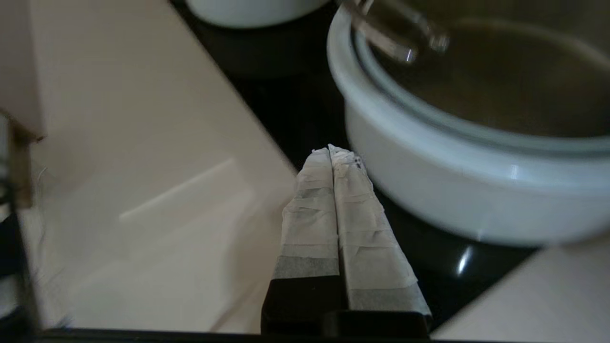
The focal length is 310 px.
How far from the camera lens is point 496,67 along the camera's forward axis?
384mm

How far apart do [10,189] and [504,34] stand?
65.5cm

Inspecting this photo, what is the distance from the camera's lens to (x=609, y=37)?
34.0cm

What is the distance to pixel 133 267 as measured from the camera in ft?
1.02

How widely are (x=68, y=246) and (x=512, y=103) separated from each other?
539 millimetres

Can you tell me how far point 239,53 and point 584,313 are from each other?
1.740 feet

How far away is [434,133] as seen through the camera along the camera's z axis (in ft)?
0.76

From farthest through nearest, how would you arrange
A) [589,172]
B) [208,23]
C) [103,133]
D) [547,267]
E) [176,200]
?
[208,23] > [103,133] > [176,200] > [547,267] > [589,172]

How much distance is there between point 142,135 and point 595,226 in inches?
20.20

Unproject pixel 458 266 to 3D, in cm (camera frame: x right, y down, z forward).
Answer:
(13.9, 8.3, 27.6)

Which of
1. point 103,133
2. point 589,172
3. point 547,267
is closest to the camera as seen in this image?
point 589,172

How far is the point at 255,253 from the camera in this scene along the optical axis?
11.85 inches

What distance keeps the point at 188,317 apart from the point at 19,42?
0.69 meters

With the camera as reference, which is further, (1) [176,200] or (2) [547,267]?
(1) [176,200]

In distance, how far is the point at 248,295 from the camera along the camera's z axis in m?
0.28

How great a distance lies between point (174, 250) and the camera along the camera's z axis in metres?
0.32

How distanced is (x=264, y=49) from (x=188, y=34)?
165mm

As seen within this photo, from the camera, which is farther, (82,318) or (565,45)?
(565,45)

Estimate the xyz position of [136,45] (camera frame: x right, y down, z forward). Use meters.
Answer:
(-0.315, -0.242, 0.563)

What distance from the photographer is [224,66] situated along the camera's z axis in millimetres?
486

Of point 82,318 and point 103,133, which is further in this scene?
point 103,133

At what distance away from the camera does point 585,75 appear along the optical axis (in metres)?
0.35

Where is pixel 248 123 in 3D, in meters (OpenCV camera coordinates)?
(-0.077, -0.069, 0.407)
